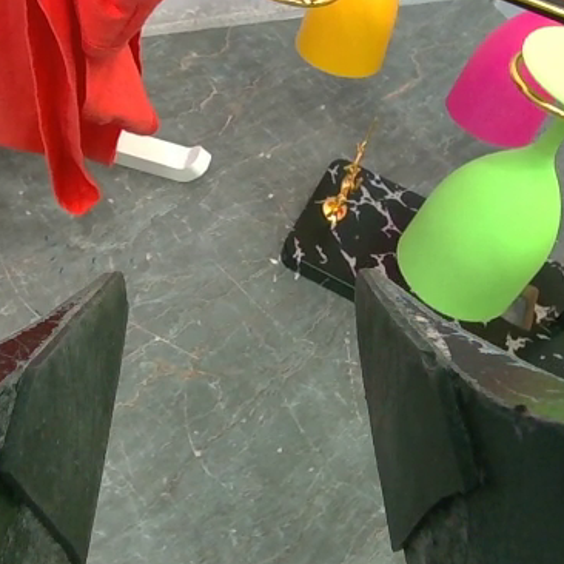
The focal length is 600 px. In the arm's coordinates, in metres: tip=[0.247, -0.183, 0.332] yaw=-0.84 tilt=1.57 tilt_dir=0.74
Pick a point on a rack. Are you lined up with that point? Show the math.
Rack: at (370, 236)
Going straight down, the gripper lands at: (160, 541)
Gap right in the image ≈ 0.170 m
Gap up in the image ≈ 0.251 m
Image right, in the arm's axes = (cos(yaw), sin(yaw)) = (cos(-0.84), sin(-0.84)) = (0.667, -0.745)
Image up, in the arm's axes = (-sin(yaw), cos(yaw)) = (0.745, 0.667)
Move = gap right × image right + gap up × image up = 0.170 × (0.667, -0.745) + 0.251 × (0.745, 0.667) = (0.300, 0.041) m
Target = tip + move = (0.247, -0.183) + (0.300, 0.041) = (0.547, -0.142) m
Length of the move = √(0.300² + 0.041²) = 0.303 m
Lined up (within 0.02 m)? 0.303 ≥ 0.02, so no
